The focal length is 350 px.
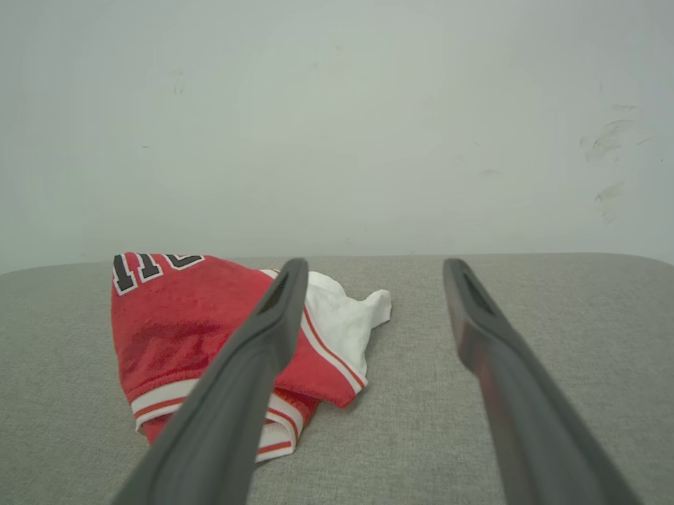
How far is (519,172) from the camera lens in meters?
0.570

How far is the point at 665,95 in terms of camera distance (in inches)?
18.48

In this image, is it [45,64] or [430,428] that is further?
[45,64]

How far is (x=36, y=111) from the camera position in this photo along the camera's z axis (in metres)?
0.726

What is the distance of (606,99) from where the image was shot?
19.37 inches

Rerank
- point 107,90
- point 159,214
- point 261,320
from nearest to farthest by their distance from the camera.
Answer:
point 261,320, point 107,90, point 159,214

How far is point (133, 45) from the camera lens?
24.64 inches

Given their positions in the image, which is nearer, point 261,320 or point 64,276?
point 261,320

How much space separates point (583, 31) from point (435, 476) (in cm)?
62.2

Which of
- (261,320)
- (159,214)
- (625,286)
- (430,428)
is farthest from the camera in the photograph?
(159,214)

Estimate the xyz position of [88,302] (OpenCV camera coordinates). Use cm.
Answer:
(-31.2, 6.3, 45.6)

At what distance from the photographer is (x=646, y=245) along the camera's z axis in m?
0.573

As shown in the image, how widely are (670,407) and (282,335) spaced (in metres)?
0.292

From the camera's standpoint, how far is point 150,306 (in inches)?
8.99

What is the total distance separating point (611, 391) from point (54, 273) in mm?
765

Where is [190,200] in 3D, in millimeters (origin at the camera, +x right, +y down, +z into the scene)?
(-301, -109, 737)

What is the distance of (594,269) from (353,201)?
1.353 ft

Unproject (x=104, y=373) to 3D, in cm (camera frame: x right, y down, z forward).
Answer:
(-20.8, 10.9, 32.4)

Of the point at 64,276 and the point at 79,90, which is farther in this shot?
the point at 79,90

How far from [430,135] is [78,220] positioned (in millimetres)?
803

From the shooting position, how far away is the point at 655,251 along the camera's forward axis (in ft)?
1.877

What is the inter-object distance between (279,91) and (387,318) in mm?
463

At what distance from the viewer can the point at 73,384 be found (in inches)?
12.51
